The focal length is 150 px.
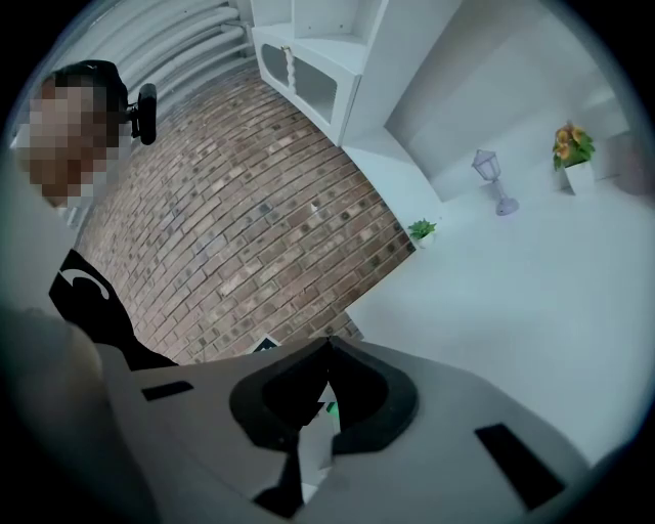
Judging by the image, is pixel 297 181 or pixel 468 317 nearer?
pixel 468 317

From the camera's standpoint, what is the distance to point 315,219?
62.9cm

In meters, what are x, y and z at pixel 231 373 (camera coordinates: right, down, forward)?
(-0.043, 0.050, 0.052)

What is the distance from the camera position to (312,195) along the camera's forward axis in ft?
2.06

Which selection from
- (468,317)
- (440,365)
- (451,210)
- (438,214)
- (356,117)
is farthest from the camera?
(438,214)

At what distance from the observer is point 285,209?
2.013 feet

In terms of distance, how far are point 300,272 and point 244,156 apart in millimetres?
606

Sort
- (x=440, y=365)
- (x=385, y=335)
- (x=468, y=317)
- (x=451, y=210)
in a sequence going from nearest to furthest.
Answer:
1. (x=440, y=365)
2. (x=468, y=317)
3. (x=385, y=335)
4. (x=451, y=210)

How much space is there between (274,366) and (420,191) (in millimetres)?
692

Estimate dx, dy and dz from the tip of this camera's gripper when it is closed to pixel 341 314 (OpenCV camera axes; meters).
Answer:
(0.060, 0.181, 0.530)

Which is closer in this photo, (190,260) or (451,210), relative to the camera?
(451,210)

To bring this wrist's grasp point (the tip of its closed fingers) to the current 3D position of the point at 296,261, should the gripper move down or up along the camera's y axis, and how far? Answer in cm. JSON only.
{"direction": "up", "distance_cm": 4.6}

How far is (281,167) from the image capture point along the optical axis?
61.3 centimetres

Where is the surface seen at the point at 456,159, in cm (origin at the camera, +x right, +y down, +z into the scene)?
(46.0, -36.1, 40.0)

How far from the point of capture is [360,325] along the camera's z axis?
0.37 m

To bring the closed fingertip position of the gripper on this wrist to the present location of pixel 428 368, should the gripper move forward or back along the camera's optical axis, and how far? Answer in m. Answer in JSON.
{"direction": "back", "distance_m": 0.050}

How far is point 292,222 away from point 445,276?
1.822 feet

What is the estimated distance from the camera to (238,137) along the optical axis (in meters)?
0.58

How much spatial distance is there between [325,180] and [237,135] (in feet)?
1.72

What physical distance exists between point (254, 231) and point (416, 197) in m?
0.66

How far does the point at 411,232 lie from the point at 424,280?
0.23 meters

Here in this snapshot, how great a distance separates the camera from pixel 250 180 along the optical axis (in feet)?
1.95

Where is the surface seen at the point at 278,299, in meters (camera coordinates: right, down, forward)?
(-0.204, 0.162, 0.606)

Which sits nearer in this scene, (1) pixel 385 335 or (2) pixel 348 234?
(1) pixel 385 335

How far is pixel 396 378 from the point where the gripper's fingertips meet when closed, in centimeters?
6.5

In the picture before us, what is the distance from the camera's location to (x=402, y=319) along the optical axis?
0.29 meters

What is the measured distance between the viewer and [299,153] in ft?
2.04
